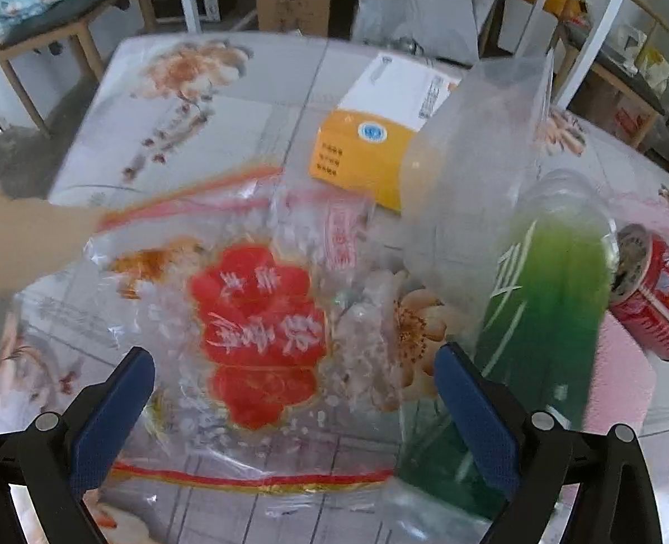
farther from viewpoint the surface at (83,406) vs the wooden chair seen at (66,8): the wooden chair seen at (66,8)
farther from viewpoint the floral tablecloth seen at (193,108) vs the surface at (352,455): the floral tablecloth seen at (193,108)
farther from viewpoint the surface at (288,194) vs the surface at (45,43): the surface at (45,43)
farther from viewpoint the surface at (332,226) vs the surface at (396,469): the surface at (332,226)
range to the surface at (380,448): 14.1 cm
